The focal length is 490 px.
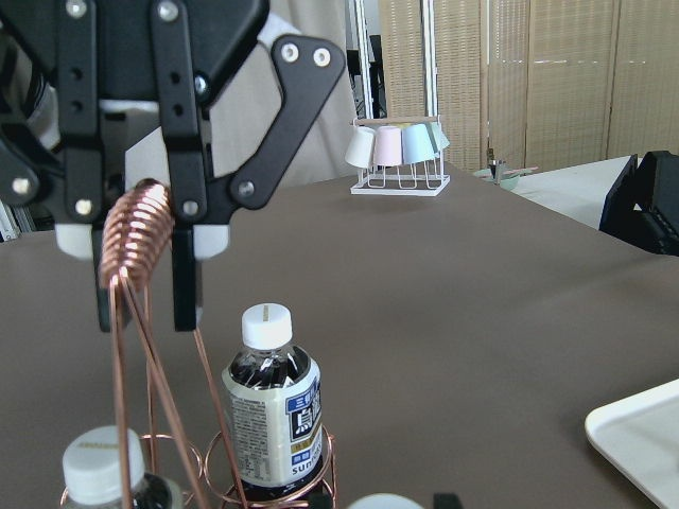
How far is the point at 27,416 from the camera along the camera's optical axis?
1.913ft

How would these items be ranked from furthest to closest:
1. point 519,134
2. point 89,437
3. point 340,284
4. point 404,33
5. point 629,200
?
point 519,134
point 404,33
point 629,200
point 340,284
point 89,437

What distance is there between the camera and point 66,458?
19.7 cm

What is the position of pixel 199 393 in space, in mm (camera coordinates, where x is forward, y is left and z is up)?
(583, 167, -168)

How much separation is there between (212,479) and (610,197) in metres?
0.814

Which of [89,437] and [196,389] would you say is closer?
[89,437]

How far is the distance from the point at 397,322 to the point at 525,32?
1822 mm

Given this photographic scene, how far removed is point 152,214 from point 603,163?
1.716m

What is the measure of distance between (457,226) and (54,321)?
2.420ft

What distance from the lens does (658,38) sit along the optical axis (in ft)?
6.964

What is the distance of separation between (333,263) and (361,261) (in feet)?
0.163

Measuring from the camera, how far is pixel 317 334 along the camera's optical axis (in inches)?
26.39

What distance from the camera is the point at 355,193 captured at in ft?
4.113

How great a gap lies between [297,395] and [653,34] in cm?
250.3

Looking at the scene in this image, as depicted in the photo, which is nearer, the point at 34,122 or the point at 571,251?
the point at 34,122

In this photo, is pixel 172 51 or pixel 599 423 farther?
pixel 599 423

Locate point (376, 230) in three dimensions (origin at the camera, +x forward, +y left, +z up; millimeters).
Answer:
(1004, -72, 46)

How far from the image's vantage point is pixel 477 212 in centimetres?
102.9

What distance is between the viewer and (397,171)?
1.305 metres

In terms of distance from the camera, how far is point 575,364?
55.1 centimetres

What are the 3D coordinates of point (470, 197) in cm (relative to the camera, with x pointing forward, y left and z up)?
(112.1, -29.6, 12.6)

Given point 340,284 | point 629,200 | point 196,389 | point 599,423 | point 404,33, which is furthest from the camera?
point 404,33

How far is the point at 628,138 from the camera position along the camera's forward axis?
2.271 metres
